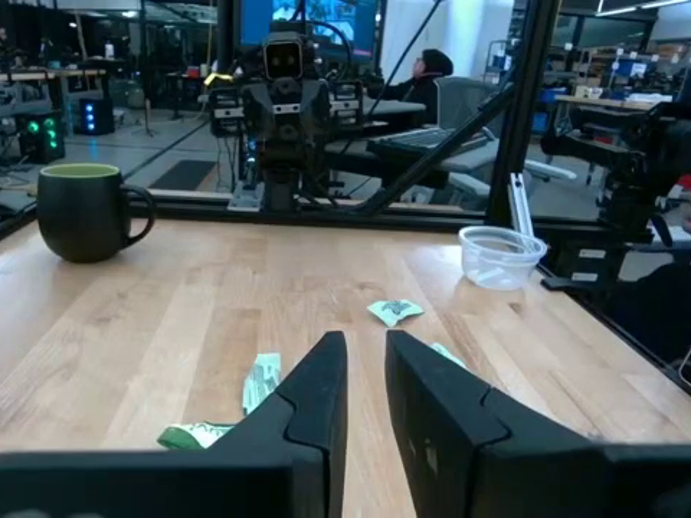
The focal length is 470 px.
Tell me the distance from the viewpoint to the point at (468,448). Write numbers in words.
Six centimetres.
How far off is the point at (58,138) from whoever took this picture? Write numbers in words.
Three hundred seventy centimetres.
Can you tell me which is farther away, the point at (468,91) or the point at (586,265)?
The point at (468,91).
Say the depth of the point at (77,20). Write numbers in words.
Three hundred ninety-eight centimetres.
